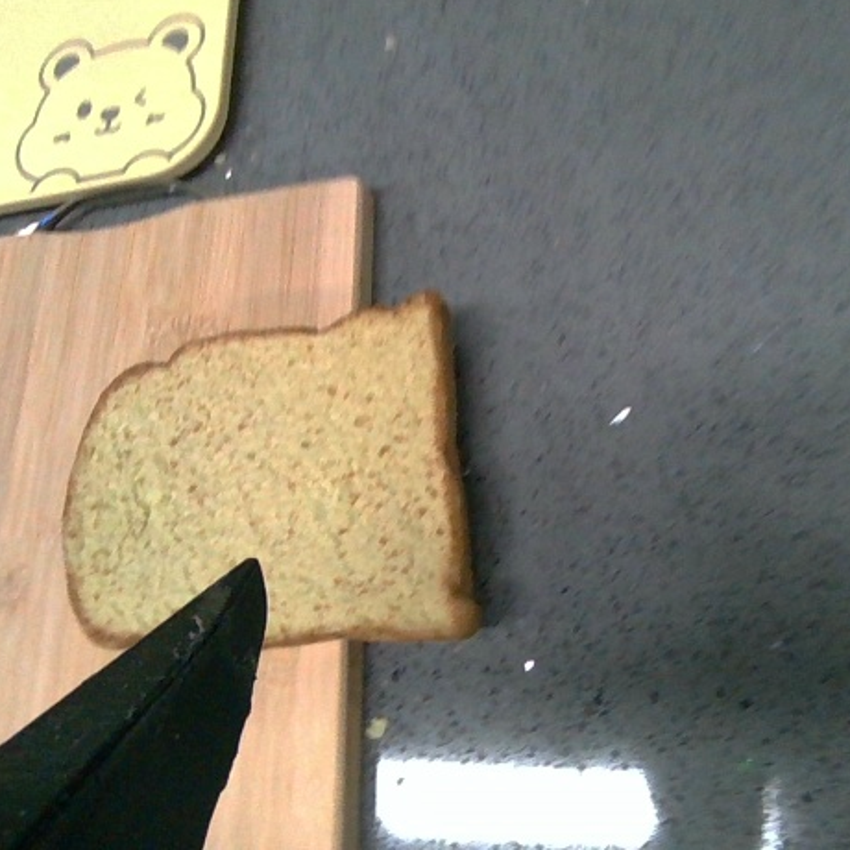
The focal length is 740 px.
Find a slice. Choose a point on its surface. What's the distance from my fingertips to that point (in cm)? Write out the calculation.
Where the fingertips would meet: pixel (553, 581), depth ~ 10.0 cm
Slice: pixel (296, 451), depth ~ 24.9 cm
Ahead = object depth - fingertip depth = 24.9 - 10.0 = 14.9 cm
Right of the fingertips ~ -7.5 cm
Down from the fingertips ~ -1.0 cm
Distance = sqrt(ahead**2 + right**2 + down**2) = sqrt(14.9**2 + (-7.5)**2 + (-1.0)**2) = 16.7 cm
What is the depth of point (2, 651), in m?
0.271
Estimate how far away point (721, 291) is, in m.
0.265
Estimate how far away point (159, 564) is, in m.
0.247
